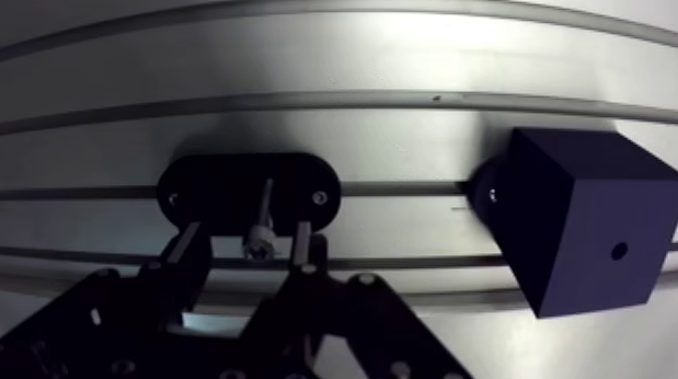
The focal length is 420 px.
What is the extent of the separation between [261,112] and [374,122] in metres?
0.059

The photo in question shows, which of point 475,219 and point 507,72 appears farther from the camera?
point 475,219

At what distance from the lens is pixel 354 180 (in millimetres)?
228

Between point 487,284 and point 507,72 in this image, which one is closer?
point 507,72

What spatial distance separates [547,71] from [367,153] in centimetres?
10.9

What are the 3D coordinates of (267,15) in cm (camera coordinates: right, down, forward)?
(-3.4, -8.6, 19.2)

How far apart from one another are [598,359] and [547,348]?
64 millimetres

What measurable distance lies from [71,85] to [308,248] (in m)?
0.174

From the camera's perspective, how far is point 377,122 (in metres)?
0.215

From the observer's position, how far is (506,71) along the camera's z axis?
20.0 cm

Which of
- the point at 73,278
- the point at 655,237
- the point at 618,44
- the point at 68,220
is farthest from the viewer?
the point at 73,278

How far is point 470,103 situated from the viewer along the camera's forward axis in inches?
8.48

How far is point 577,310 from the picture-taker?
0.179 meters

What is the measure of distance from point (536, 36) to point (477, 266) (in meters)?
0.144

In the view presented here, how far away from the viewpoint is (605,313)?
0.856 feet

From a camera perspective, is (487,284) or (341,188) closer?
(341,188)

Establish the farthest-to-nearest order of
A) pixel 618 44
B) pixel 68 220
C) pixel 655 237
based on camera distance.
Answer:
1. pixel 68 220
2. pixel 618 44
3. pixel 655 237

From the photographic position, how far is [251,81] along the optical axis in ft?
0.674

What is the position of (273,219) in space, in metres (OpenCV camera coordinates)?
(-0.035, 0.016, 0.221)

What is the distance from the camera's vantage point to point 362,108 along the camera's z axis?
8.37 inches

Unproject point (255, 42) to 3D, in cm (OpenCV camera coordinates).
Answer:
(-4.1, -7.4, 19.7)

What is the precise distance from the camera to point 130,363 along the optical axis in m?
0.081

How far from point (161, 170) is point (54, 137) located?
0.080 m
